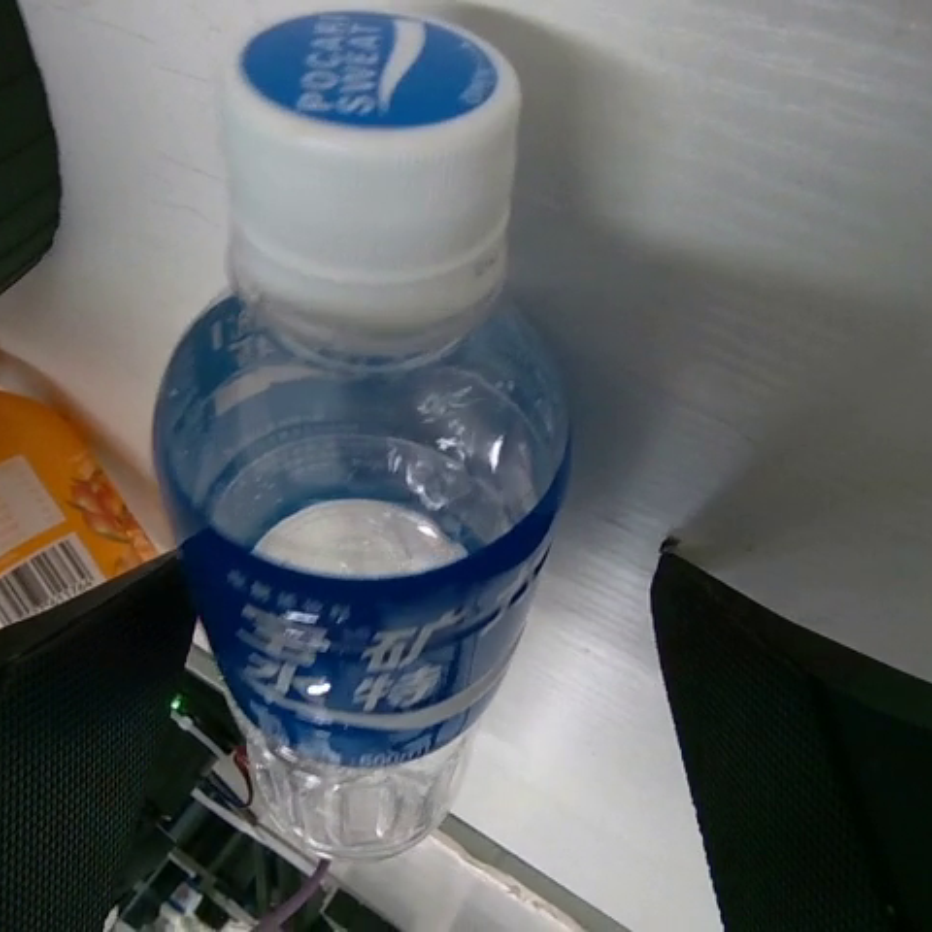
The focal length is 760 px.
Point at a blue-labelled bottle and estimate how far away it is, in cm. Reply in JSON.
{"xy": [364, 422], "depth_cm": 9.3}
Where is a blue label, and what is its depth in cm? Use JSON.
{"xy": [354, 68], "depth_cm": 7.5}
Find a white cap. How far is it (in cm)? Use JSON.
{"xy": [367, 121], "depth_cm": 7.0}
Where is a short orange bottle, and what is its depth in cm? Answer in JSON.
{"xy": [4, 503], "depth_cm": 24.3}
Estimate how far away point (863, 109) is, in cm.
7.8
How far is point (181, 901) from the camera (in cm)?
265.8
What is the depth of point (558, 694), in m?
0.210
